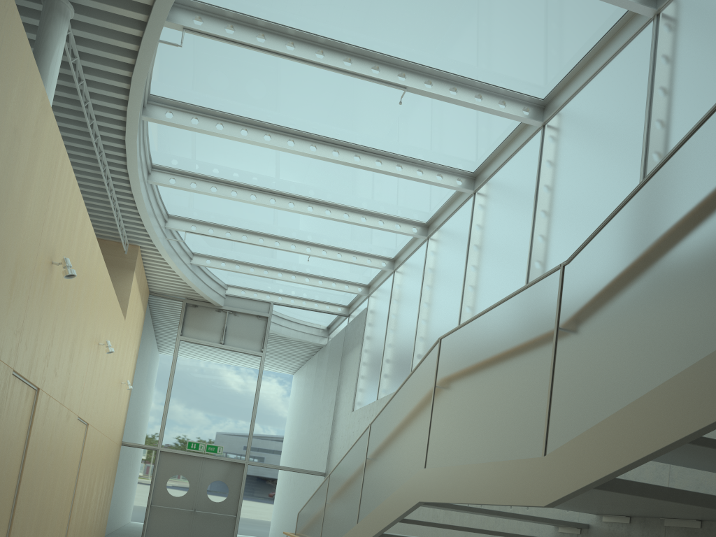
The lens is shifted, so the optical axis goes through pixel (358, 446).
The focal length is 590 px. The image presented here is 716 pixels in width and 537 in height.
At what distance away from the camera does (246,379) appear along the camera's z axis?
557 inches

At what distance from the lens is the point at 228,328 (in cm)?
1416

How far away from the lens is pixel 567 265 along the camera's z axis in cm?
301

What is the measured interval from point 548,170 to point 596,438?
5.10 m

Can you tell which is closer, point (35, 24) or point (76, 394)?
point (35, 24)

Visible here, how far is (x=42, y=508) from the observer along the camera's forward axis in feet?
22.0

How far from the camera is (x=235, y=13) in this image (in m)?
5.77

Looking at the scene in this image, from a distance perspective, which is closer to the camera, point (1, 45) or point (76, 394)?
point (1, 45)

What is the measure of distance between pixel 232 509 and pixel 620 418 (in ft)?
40.1

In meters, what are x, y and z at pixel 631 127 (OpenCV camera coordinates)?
(2.42, -2.81, 5.24)

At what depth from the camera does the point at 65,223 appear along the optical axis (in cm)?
569

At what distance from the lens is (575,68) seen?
20.2 feet

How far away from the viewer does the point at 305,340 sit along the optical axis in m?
14.6

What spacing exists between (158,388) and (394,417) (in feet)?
31.8

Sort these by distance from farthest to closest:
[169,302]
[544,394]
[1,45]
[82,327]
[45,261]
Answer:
1. [169,302]
2. [82,327]
3. [45,261]
4. [1,45]
5. [544,394]

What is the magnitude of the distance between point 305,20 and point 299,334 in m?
8.95

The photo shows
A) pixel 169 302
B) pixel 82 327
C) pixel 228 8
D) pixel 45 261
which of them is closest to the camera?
pixel 45 261

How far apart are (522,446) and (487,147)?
6.05 m

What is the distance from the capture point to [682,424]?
6.91 ft

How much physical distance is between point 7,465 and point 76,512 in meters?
3.97

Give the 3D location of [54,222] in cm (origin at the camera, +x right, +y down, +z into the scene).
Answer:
(-272, -201, 534)

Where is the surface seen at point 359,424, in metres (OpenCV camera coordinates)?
(0.04, -0.46, 12.20)

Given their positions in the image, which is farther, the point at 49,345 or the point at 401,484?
the point at 49,345
